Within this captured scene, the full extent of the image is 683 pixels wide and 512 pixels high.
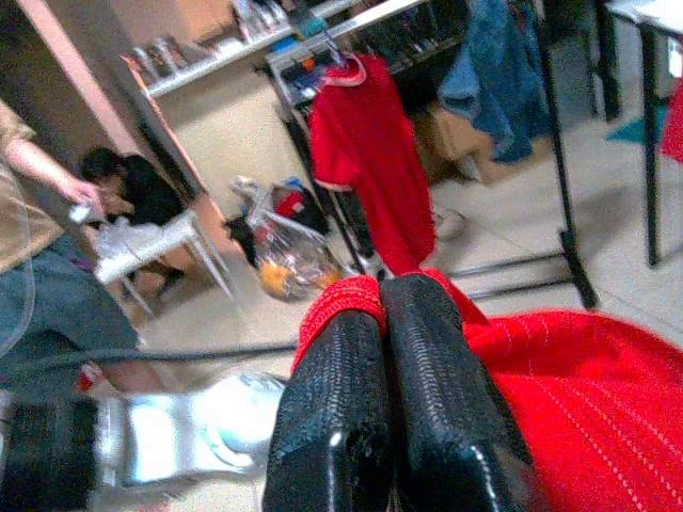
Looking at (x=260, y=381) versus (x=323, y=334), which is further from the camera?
(x=260, y=381)

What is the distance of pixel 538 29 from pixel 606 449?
43.78 inches

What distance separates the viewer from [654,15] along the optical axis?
71.5cm

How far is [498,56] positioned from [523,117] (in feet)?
0.551

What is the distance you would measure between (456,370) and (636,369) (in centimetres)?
8.0

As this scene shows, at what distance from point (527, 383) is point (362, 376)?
5.2cm

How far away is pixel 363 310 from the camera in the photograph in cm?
7.6

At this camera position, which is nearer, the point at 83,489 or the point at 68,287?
the point at 83,489

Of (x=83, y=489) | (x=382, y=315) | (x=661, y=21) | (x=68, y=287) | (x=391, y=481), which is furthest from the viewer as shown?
(x=68, y=287)

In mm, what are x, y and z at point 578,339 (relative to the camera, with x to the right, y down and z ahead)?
(61, 22, 111)

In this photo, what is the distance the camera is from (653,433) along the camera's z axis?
83mm

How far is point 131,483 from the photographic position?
0.236m

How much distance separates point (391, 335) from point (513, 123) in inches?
41.22

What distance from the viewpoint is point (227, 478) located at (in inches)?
9.86

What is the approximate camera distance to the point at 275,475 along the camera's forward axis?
0.188 feet

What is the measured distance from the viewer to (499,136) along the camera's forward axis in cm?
97.7

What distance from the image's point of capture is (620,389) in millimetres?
95

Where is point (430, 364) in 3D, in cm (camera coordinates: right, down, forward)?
(1.3, 1.7, 6.4)

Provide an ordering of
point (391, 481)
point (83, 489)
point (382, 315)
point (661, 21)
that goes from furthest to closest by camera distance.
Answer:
point (661, 21)
point (83, 489)
point (382, 315)
point (391, 481)

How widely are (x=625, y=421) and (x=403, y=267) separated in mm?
1218

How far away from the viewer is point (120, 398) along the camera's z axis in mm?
256

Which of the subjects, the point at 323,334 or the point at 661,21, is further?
the point at 661,21

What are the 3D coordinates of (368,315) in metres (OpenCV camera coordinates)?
(0.005, 0.011, 0.076)
